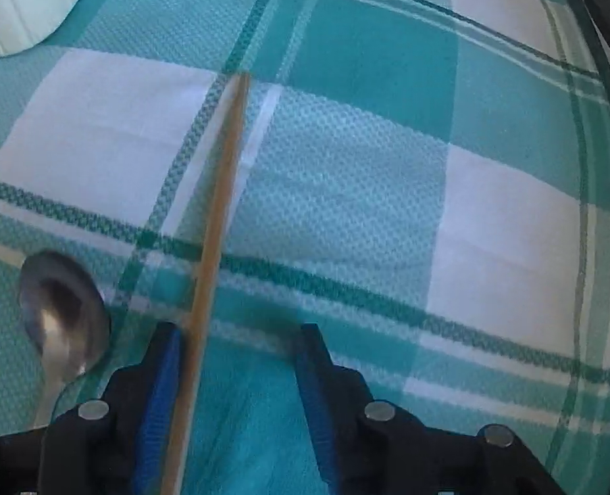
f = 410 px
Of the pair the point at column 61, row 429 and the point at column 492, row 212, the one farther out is the point at column 492, row 212.
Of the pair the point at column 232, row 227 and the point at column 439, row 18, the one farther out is the point at column 439, row 18.
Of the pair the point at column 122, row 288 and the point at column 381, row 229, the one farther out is the point at column 381, row 229.
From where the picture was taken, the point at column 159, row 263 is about 12.7 cm away.
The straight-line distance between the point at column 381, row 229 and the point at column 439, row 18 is 13.4 cm.
